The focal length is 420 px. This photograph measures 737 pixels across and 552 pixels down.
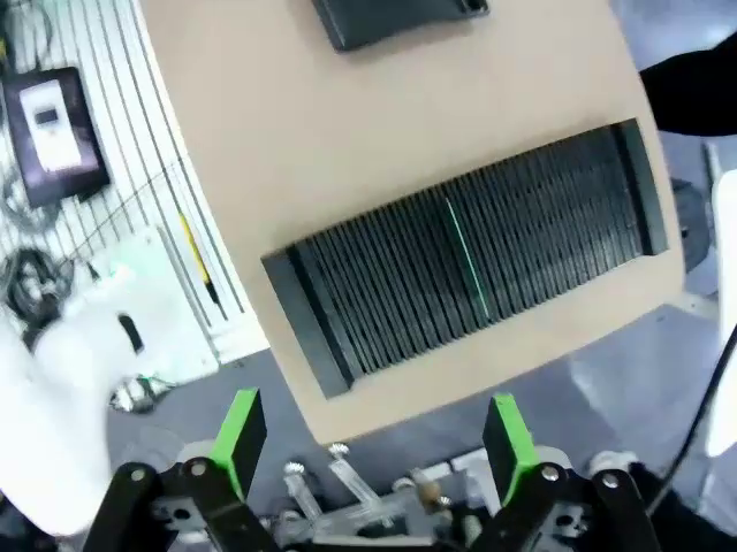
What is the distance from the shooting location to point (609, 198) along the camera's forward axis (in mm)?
451

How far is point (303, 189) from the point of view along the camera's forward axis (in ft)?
1.46

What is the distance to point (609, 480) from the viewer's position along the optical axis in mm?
91

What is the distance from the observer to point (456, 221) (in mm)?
445

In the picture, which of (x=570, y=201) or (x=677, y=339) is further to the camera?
(x=677, y=339)

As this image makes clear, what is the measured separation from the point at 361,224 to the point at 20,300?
633 mm

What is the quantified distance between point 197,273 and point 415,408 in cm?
37.3

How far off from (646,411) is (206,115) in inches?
84.06

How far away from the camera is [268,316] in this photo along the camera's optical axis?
1.550 feet

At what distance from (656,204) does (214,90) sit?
56.2 cm

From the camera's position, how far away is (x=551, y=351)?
512 millimetres

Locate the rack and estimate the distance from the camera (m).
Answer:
(380,289), 0.454 m

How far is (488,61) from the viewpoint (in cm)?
42.6

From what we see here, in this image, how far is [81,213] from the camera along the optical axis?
55.6 centimetres

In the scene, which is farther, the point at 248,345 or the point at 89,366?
the point at 248,345

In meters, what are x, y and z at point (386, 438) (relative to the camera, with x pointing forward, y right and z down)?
(1.554, 0.071, 0.608)

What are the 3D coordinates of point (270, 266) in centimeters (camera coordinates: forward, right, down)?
(41.5, -10.1, -2.0)
